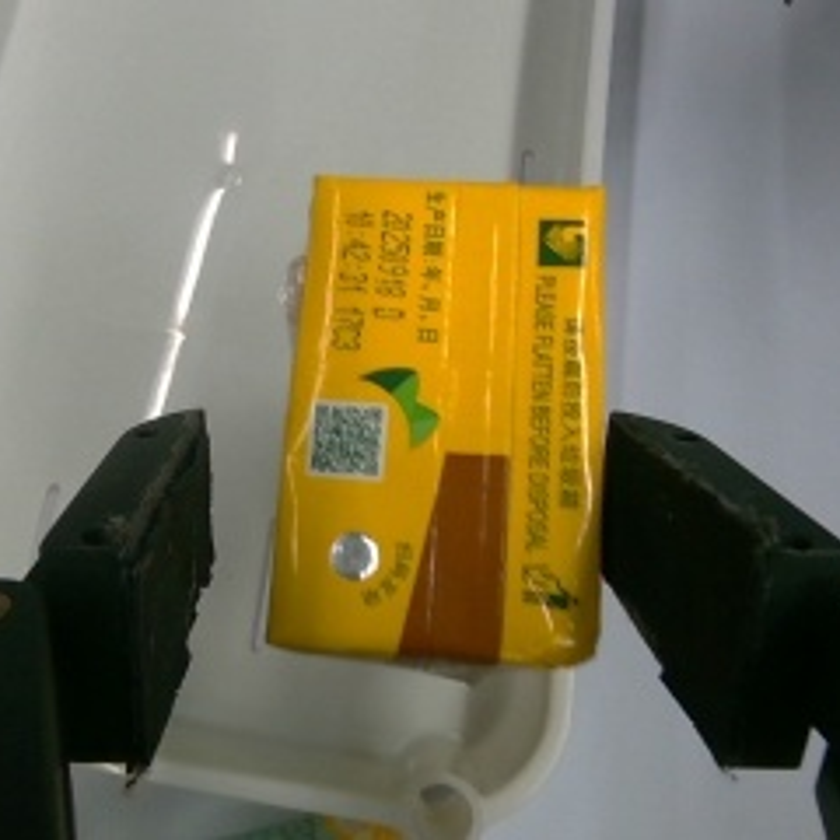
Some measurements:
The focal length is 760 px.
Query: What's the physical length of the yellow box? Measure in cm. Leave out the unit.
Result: 6.1
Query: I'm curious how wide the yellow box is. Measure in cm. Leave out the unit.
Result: 3.9
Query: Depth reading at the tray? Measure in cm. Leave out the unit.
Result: 23.4
